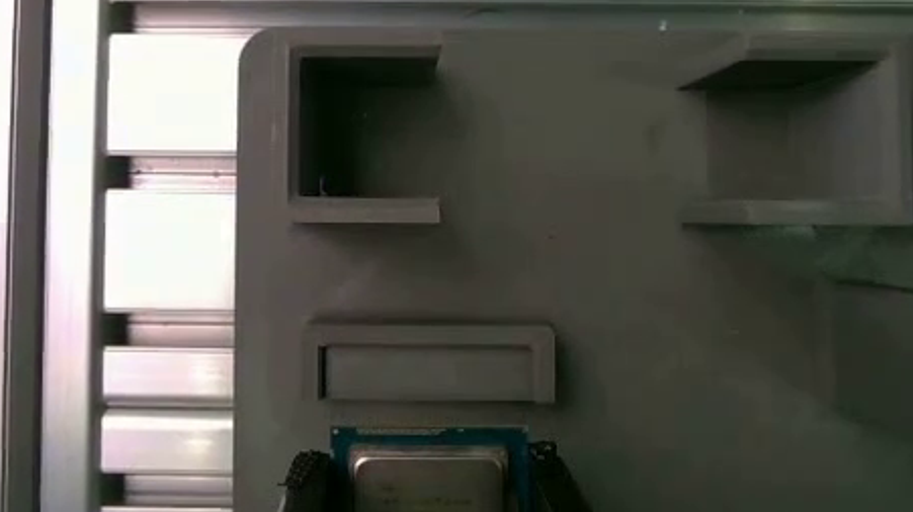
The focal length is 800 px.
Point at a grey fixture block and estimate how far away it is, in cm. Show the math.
Pixel: (808, 122)
Endpoints: (703, 130), (909, 130)
Apparent size = 909 − 703 = 206 px
Actual size ≈ 4.7 cm
Depth = focal length × actual size ÷ apparent size = 800 × 4.7 ÷ 206 = 18.3 cm
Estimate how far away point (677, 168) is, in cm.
19.6
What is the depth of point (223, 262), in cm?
20.3
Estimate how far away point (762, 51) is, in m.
0.163
